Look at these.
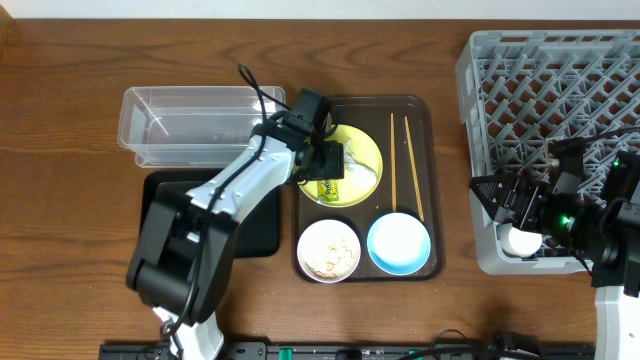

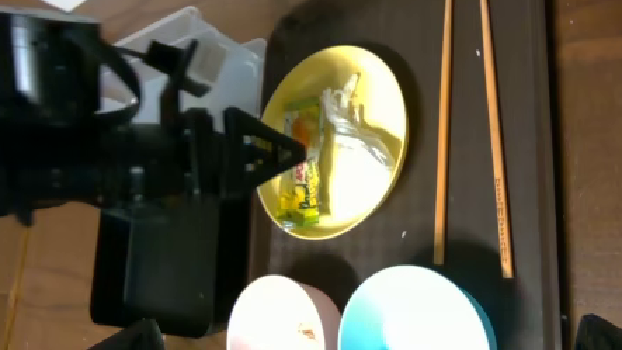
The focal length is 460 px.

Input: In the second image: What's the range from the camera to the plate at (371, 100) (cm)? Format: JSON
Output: {"answer_cm": 42.1}
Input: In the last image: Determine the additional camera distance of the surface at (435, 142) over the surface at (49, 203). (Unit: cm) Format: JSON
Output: {"answer_cm": 5.5}
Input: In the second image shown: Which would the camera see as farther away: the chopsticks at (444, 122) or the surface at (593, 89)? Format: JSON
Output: {"answer": "chopsticks at (444, 122)"}
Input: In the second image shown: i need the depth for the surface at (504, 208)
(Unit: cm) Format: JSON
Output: {"answer_cm": 31.6}
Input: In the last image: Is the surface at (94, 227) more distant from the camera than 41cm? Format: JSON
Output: {"answer": true}
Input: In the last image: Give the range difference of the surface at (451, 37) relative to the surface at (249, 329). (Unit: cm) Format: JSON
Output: {"answer_cm": -5.9}
